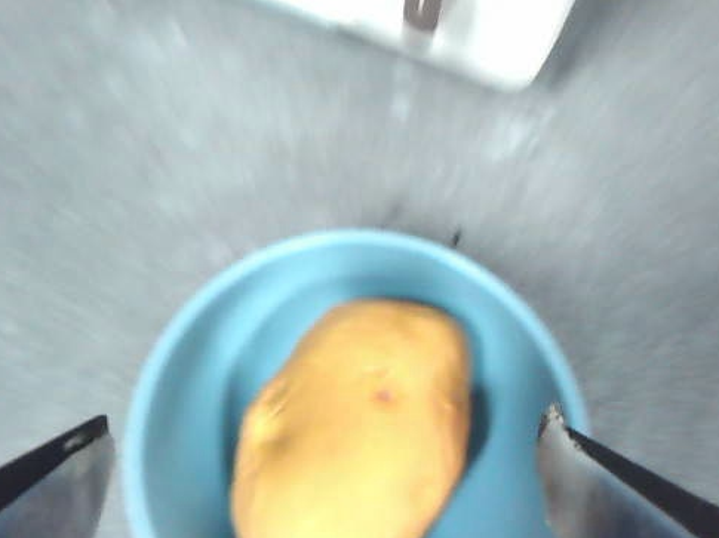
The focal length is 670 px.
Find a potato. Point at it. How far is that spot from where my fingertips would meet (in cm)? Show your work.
Where the fingertips would meet: at (325, 433), depth ≈ 13.4 cm
Potato: at (355, 436), depth ≈ 17.7 cm
Forward = object depth - fingertip depth = 17.7 - 13.4 = 4.3 cm
Right of the fingertips ≈ 0.8 cm
Down from the fingertips ≈ 0.9 cm
Distance = sqrt(forward^2 + right^2 + down^2) = sqrt(4.3^2 + 0.8^2 + 0.9^2) = 4.5 cm
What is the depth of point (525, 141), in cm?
25.0
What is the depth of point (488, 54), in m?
0.21
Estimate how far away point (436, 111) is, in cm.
25.5
